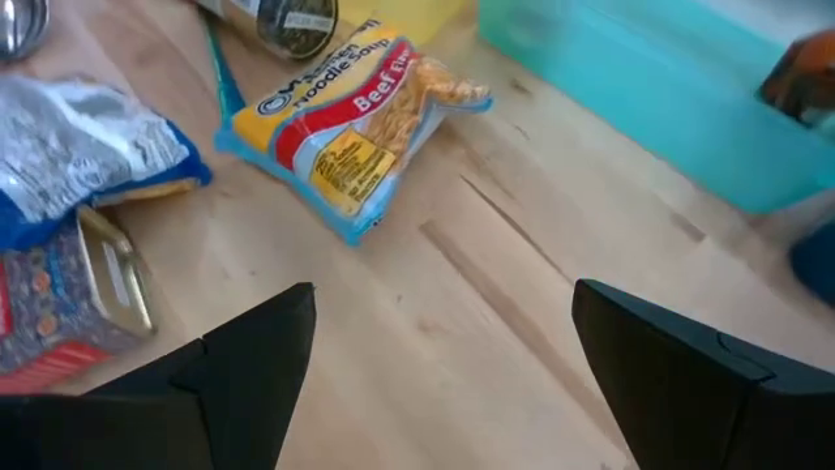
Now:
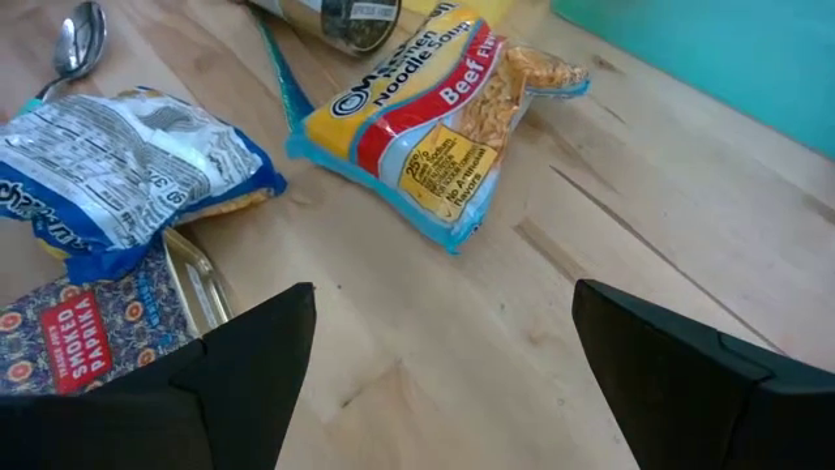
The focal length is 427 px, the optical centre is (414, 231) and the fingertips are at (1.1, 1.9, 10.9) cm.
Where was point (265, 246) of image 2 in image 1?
[187, 233]
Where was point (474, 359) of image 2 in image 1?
[369, 344]
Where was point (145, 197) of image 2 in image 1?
[62, 176]
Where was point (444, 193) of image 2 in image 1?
[346, 190]
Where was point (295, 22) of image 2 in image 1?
[236, 25]
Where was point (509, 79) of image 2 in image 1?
[414, 92]
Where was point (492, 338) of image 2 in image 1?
[388, 326]
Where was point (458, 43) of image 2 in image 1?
[375, 57]
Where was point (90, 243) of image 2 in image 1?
[3, 215]
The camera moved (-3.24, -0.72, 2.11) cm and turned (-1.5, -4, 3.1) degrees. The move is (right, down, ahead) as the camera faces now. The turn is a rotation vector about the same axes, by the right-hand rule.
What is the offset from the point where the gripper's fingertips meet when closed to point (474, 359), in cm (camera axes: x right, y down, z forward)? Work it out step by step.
In image 1: (369, 344)
Lens distortion: small
Corrected for the turn = (369, 344) rotated by (1.5, 4, -3.1) degrees = (405, 333)
Disparity in x = 405 - 474 = -69 px
Pixels from centre = 405 - 414 = -9 px
Depth = (focal length · move right - pixels from centre · move ahead) / disparity = (427 · (-3.24) - (-9) · 2.11) / (-69) = (-1383.48 - (-18.99)) / (-69) = -1364.49 / (-69) = 19.8 cm
Right of the camera = (x - centre x) · depth / focal length = (474 - 414) · 19.8 / 427 = 2.8 cm
Down from the camera = (y - centre y) · depth / focal length = (359 - 231) · 19.8 / 427 = 5.9 cm
Offset = (right, down, depth) - fingertips = (2.8, 5.9, 19.8) - (1.1, 1.9, 10.9) = (1.7, 4.0, 8.9) cm
If I closed now, would that point be between the fingertips? no
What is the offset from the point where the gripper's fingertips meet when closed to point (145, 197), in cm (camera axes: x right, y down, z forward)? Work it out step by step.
In image 1: (62, 176)
Lens distortion: small
Corrected for the turn = (62, 176) rotated by (1.5, 4, -3.1) degrees = (106, 185)
Disparity in x = 106 - 145 = -39 px
Pixels from centre = 106 - 414 = -308 px
Depth = (focal length · move right - pixels from centre · move ahead) / disparity = (427 · (-3.24) - (-308) · 2.11) / (-39) = (-1383.48 - (-649.88)) / (-39) = -733.6 / (-39) = 18.8 cm
Right of the camera = (x - centre x) · depth / focal length = (145 - 414) · 18.8 / 427 = -11.8 cm
Down from the camera = (y - centre y) · depth / focal length = (197 - 231) · 18.8 / 427 = -1.5 cm
Offset = (right, down, depth) - fingertips = (-11.8, -1.5, 18.8) - (1.1, 1.9, 10.9) = (-12.9, -3.4, 7.9) cm
If I closed now, would that point be between the fingertips? no
